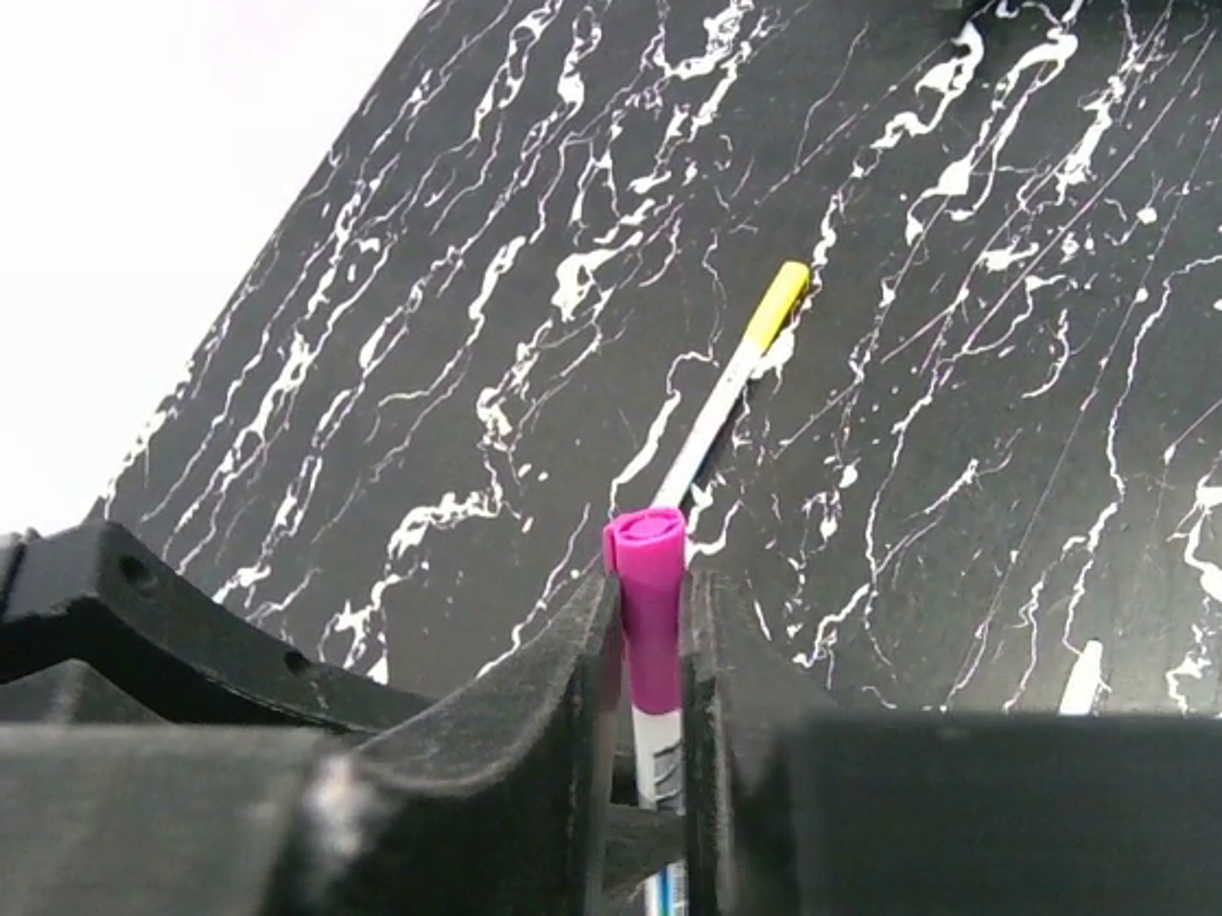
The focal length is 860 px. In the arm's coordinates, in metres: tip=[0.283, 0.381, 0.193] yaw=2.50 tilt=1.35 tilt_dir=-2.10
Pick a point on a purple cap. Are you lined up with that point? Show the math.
Purple cap: at (643, 543)
Spot straight below the gripper: (654, 588)
Offset right in the picture ≈ 0.005 m
Offset up in the picture ≈ 0.002 m
Picture right, in the arm's axes = (cos(yaw), sin(yaw)) = (cos(2.50), sin(2.50)) = (-0.801, 0.598)
Picture up, in the arm's axes = (-sin(yaw), cos(yaw)) = (-0.598, -0.801)
Move = offset right * picture right + offset up * picture up = 0.005 * (-0.801, 0.598) + 0.002 * (-0.598, -0.801) = (-0.005, 0.001) m
Target = tip + move = (0.283, 0.381) + (-0.005, 0.001) = (0.278, 0.382) m
Distance to move = sqrt((-0.005)^2 + 0.001^2) = 0.005 m
Lined up (within 0.02 m)? 0.005 < 0.02, so yes
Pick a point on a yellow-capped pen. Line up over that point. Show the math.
Yellow-capped pen: at (794, 276)
Spot straight below the gripper: (654, 588)
Offset right in the picture ≈ -0.017 m, after correcting for the viewing angle (in raw pixels, the point is right of the landing spot)
Offset up in the picture ≈ 0.193 m
Picture right, in the arm's axes = (cos(yaw), sin(yaw)) = (cos(2.50), sin(2.50)) = (-0.801, 0.598)
Picture up, in the arm's axes = (-sin(yaw), cos(yaw)) = (-0.598, -0.801)
Move = offset right * picture right + offset up * picture up = -0.017 * (-0.801, 0.598) + 0.193 * (-0.598, -0.801) = (-0.102, -0.165) m
Target = tip + move = (0.283, 0.381) + (-0.102, -0.165) = (0.181, 0.216) m
Distance to move = sqrt((-0.102)^2 + (-0.165)^2) = 0.194 m
Lined up to begin with (within 0.02 m)? 0.194 >= 0.02, so no
